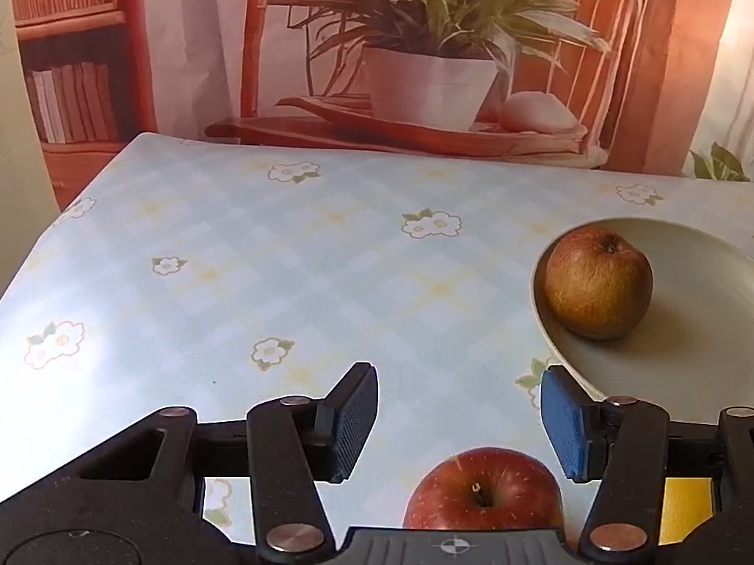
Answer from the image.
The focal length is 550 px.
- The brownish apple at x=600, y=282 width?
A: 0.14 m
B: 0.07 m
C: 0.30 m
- B
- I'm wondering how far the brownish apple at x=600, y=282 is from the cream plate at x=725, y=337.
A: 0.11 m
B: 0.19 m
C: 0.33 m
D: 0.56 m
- A
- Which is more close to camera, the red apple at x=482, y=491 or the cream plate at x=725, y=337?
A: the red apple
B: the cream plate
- A
